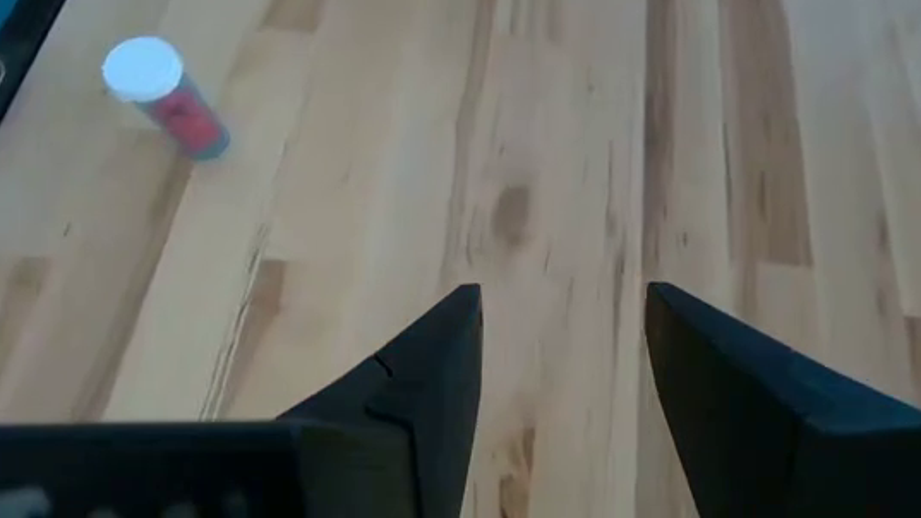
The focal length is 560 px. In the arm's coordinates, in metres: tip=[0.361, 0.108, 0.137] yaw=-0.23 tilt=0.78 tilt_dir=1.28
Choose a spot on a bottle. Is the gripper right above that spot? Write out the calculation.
Bottle: at (150, 81)
Spot straight below the gripper: (523, 390)
Gap right in the image ≈ -0.151 m
Gap up in the image ≈ 0.103 m
Image right, in the arm's axes = (cos(yaw), sin(yaw)) = (cos(-0.23), sin(-0.23)) = (0.974, -0.228)
Image up, in the arm's axes = (-sin(yaw), cos(yaw)) = (0.228, 0.974)
Move = gap right × image right + gap up × image up = -0.151 × (0.974, -0.228) + 0.103 × (0.228, 0.974) = (-0.124, 0.135) m
Goal = tip + move = (0.361, 0.108) + (-0.124, 0.135) = (0.237, 0.243) m
Distance to move = √((-0.124)² + 0.135²) = 0.183 m
Lined up (within 0.02 m)? 0.183 ≥ 0.02, so no
